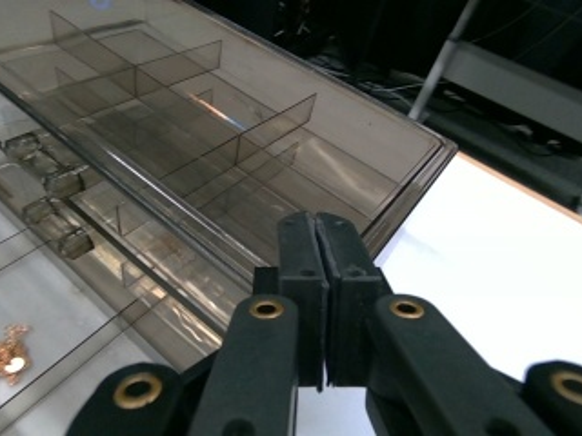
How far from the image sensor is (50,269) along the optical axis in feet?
0.684

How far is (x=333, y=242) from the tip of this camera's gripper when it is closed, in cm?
2.2

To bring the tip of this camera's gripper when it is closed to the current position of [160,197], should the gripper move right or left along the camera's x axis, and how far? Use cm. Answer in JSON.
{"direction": "left", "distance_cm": 4.5}

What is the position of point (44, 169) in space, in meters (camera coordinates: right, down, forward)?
(-0.092, -0.018, 0.144)

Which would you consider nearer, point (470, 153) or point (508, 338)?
point (508, 338)

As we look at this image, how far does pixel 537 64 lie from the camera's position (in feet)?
5.337

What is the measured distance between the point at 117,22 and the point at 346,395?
0.262 m

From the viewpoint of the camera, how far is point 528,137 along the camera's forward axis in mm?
1912

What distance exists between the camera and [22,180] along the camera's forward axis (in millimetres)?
176

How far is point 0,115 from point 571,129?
1.749m

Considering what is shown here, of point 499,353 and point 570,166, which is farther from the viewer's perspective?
point 570,166

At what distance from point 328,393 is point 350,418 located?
15 millimetres

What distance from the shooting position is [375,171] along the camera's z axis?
214mm

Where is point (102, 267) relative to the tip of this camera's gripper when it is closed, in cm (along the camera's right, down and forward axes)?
(-8.9, 1.6, 6.0)

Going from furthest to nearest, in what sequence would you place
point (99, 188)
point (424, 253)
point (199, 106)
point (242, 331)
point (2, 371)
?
point (424, 253)
point (199, 106)
point (2, 371)
point (99, 188)
point (242, 331)

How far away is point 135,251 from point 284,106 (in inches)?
5.17

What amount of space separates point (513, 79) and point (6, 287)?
66.48 inches

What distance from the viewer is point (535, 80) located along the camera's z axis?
1447 millimetres

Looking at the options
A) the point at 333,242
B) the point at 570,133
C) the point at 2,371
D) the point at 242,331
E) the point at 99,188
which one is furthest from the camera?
the point at 570,133

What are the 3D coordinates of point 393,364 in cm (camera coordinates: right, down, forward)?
(1.6, 2.3, 6.2)

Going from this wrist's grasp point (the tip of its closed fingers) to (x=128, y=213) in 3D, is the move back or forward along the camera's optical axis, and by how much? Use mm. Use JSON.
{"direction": "forward", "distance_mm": 18}

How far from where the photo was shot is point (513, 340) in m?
0.248

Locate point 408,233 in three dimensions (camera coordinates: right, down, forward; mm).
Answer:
(86, 11, 293)

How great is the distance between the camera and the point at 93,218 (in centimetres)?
15.0

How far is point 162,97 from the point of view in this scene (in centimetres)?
22.0

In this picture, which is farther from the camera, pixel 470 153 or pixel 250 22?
pixel 470 153

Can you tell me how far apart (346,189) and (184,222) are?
121mm
